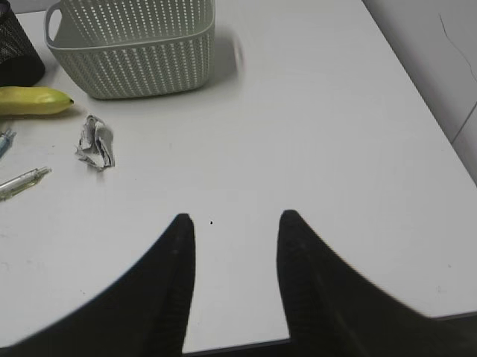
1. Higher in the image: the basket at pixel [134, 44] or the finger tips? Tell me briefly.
In the image, the basket at pixel [134, 44] appears higher than the finger tips.
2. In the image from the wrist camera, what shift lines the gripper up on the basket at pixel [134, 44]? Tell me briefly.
Shift it 10.9 centimeters to the left and 2.5 centimeters up.
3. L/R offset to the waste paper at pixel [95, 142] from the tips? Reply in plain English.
For the waste paper at pixel [95, 142]: 16.1 centimeters to the left.
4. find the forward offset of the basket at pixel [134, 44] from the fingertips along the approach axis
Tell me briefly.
Looks like 33.8 centimeters.
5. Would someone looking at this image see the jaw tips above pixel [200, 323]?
Yes.
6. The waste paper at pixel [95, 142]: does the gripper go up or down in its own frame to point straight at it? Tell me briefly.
Move down.
